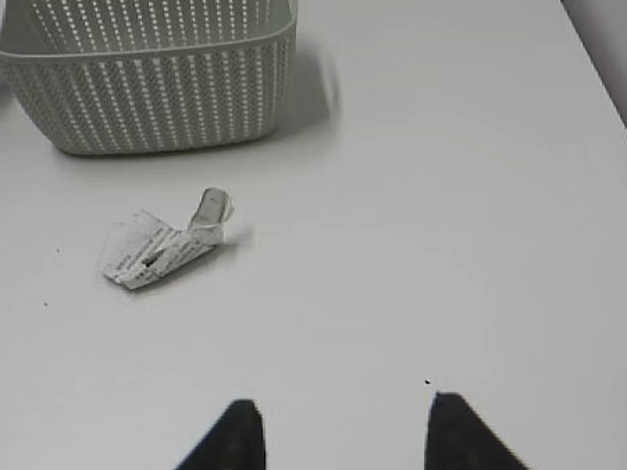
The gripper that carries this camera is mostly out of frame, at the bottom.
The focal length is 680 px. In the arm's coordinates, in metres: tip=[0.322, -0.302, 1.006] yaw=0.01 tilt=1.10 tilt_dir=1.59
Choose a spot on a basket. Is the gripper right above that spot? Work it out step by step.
Basket: at (143, 71)
Where the gripper would land: below the image
Offset right in the image ~ -0.130 m
Offset up in the image ~ 0.345 m
Image right, in the arm's axes = (cos(yaw), sin(yaw)) = (cos(0.01), sin(0.01)) = (1.000, 0.010)
Image up, in the arm's axes = (-sin(yaw), cos(yaw)) = (-0.010, 1.000)
Move = offset right * image right + offset up * image up = -0.130 * (1.000, 0.010) + 0.345 * (-0.010, 1.000) = (-0.133, 0.344) m
New position = tip + move = (0.322, -0.302) + (-0.133, 0.344) = (0.189, 0.042) m
Length of the move = sqrt((-0.133)**2 + 0.344**2) = 0.369 m
Lined up (within 0.02 m)? 0.369 >= 0.02, so no
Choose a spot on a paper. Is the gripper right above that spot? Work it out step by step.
Paper: at (166, 244)
Where the gripper would land: below the image
Offset right in the image ~ -0.115 m
Offset up in the image ~ 0.248 m
Image right, in the arm's axes = (cos(yaw), sin(yaw)) = (cos(0.01), sin(0.01)) = (1.000, 0.010)
Image up, in the arm's axes = (-sin(yaw), cos(yaw)) = (-0.010, 1.000)
Move = offset right * image right + offset up * image up = -0.115 * (1.000, 0.010) + 0.248 * (-0.010, 1.000) = (-0.117, 0.247) m
New position = tip + move = (0.322, -0.302) + (-0.117, 0.247) = (0.205, -0.055) m
Length of the move = sqrt((-0.117)**2 + 0.247**2) = 0.273 m
Lined up (within 0.02 m)? 0.273 >= 0.02, so no
